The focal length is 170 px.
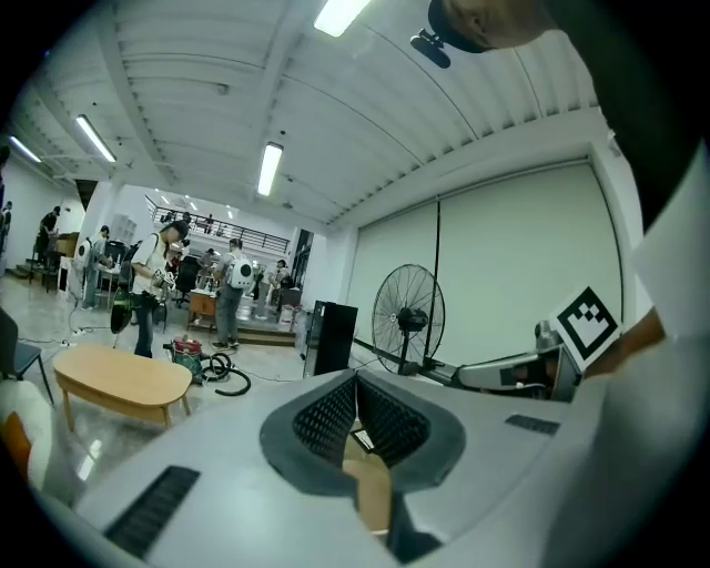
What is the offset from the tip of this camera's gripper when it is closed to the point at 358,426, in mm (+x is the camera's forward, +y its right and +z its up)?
(654, 9, -726)

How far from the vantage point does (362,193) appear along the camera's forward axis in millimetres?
2667

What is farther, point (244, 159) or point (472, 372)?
point (244, 159)

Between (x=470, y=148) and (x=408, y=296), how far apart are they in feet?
5.749

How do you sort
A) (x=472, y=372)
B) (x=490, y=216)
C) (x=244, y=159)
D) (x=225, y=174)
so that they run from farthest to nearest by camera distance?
1. (x=225, y=174)
2. (x=244, y=159)
3. (x=490, y=216)
4. (x=472, y=372)

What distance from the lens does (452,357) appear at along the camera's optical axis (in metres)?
1.487

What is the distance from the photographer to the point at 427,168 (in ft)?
5.687

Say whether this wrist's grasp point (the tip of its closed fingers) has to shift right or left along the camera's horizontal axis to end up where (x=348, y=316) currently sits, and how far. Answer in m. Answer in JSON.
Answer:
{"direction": "left", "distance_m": 0.086}

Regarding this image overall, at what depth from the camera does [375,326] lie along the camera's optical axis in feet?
4.665

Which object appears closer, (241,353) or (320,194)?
(241,353)

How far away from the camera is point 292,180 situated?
8.034ft

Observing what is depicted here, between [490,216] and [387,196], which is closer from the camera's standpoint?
[490,216]

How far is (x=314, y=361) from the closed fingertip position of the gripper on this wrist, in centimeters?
184.4

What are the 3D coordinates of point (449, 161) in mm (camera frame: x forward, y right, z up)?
(1481, 1059, 1406)

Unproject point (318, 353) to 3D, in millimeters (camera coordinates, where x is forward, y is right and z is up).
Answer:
(1695, -394, -724)

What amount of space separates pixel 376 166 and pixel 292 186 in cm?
157.3

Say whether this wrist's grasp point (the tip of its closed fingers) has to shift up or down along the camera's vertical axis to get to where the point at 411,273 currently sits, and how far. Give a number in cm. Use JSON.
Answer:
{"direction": "up", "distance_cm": 14.4}

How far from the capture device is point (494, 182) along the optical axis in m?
1.318

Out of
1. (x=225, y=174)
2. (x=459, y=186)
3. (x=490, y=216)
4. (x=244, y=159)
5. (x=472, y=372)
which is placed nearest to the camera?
(x=472, y=372)

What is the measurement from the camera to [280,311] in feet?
13.020

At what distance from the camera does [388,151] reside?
5.550 feet

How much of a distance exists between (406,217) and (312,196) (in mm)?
1843

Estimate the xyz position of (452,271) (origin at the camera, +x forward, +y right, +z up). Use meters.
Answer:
(1.661, 1.041, 0.158)

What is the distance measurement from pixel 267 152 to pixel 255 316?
347.4cm

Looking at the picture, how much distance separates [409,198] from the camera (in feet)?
6.856

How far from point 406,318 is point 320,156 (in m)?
2.284

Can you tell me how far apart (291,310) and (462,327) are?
131.43 inches
